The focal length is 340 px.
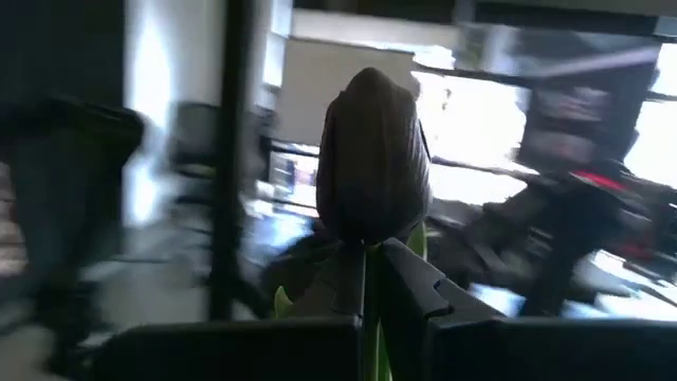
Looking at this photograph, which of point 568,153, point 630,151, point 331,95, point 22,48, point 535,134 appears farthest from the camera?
point 331,95

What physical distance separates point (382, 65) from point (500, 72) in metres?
1.078

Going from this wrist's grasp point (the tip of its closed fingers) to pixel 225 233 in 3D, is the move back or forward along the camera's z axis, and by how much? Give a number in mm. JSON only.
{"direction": "forward", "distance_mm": 288}

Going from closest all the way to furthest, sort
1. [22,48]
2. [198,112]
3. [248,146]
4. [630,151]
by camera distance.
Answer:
[248,146], [630,151], [22,48], [198,112]

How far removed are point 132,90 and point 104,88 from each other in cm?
15.1

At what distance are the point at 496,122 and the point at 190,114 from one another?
2.766 m

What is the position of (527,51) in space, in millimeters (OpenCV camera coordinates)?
(1559, -1183, 2905)

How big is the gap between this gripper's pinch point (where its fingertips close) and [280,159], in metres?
3.002

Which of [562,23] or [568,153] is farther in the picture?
[562,23]

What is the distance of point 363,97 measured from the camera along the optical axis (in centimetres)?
9.5

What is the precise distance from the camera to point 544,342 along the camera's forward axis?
3.5 cm

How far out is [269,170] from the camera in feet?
8.741

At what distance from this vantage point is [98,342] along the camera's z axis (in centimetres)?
53.3

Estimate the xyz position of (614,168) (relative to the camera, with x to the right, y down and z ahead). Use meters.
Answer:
(0.567, -0.044, 0.714)

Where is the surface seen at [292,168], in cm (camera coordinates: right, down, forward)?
(-46.6, -18.7, 305.3)

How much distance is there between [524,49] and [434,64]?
75.2 centimetres

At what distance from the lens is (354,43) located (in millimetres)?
2786

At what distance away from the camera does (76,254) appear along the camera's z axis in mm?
519

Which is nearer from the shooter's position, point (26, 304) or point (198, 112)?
point (26, 304)

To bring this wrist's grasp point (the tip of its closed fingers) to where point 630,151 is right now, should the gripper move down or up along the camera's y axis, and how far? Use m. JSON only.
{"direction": "up", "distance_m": 0.095}

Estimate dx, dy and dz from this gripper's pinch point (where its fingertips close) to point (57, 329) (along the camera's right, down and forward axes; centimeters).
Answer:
(-42.6, 18.3, 38.0)

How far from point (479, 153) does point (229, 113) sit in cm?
302.8

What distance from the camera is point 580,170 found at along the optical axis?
0.816 metres

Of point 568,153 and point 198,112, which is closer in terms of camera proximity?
point 568,153

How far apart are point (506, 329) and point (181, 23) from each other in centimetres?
344.8

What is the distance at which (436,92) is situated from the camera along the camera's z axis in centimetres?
303.7

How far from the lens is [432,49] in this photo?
302.7cm
